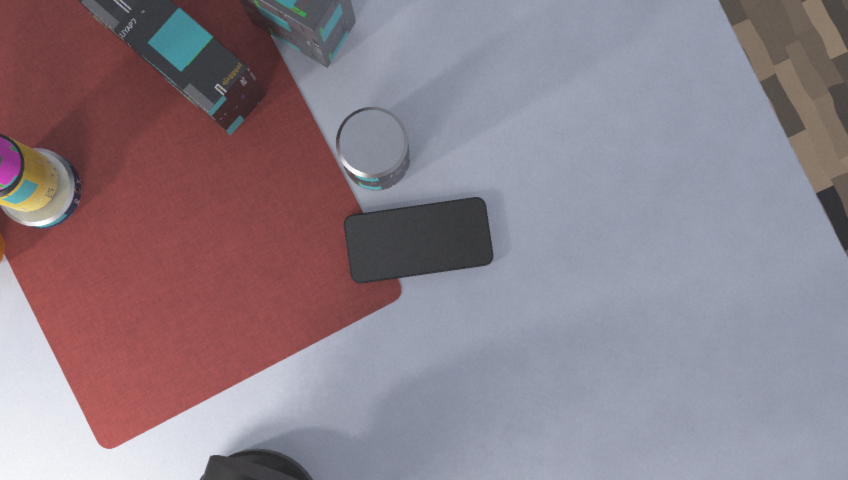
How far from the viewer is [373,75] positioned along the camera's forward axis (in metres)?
1.42

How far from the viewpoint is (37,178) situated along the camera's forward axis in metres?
1.30

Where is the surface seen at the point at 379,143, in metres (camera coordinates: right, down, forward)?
(-0.045, -0.098, 1.297)

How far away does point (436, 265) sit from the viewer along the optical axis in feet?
4.55

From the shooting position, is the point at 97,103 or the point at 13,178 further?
the point at 97,103

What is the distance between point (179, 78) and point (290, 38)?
149 mm

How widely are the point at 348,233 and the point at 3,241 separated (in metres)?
0.37

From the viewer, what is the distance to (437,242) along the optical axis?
4.557 feet

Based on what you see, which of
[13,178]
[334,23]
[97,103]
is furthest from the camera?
[97,103]

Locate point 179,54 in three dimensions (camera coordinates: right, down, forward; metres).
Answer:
(-0.245, -0.186, 1.274)

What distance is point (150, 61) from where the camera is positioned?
50.15 inches

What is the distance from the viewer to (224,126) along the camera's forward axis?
1360mm

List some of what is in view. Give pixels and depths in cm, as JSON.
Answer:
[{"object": "phone", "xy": [418, 240], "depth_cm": 138.9}]

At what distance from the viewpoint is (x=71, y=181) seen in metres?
1.37

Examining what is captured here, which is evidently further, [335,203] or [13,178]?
[335,203]

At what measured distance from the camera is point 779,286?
4.564ft

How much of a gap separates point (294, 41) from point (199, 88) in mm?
145

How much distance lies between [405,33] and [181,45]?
10.51 inches
